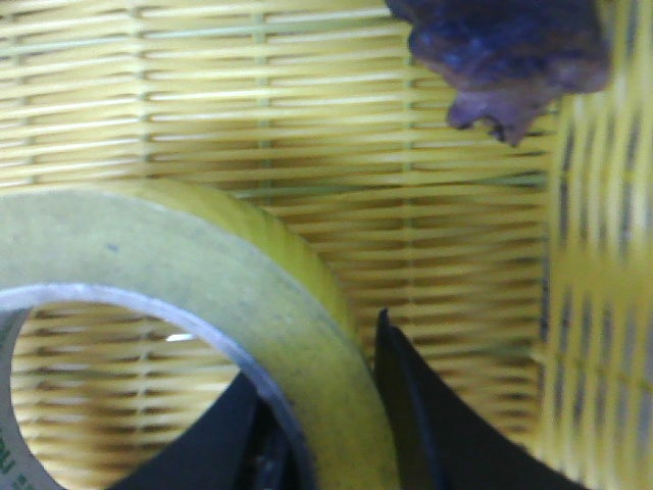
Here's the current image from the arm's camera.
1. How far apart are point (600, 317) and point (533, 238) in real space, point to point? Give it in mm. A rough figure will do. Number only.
26
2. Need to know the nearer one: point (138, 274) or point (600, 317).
point (138, 274)
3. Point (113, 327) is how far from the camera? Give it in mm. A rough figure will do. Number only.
145
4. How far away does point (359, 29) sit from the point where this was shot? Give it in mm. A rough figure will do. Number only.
130
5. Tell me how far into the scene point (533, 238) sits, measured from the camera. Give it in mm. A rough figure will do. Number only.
135
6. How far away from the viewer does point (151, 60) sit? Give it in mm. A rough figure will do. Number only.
135
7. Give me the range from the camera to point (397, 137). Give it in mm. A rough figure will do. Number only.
134
